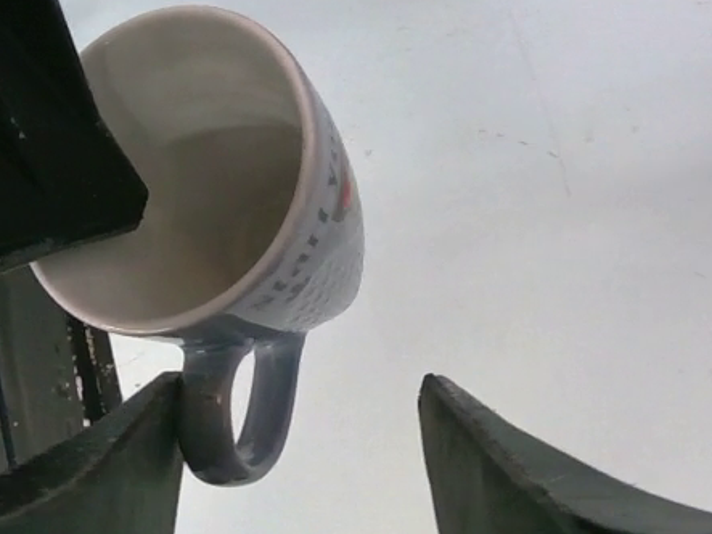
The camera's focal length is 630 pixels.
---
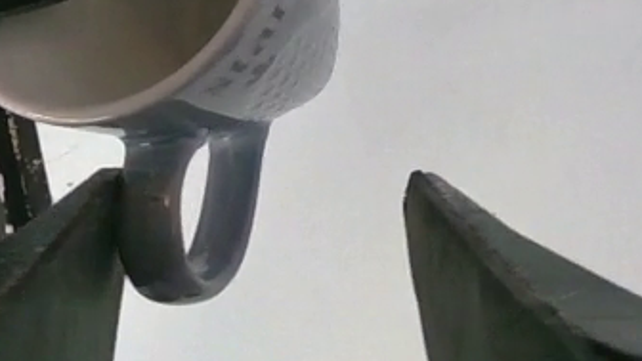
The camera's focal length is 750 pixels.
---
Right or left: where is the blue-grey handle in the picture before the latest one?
left
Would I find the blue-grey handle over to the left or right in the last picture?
left
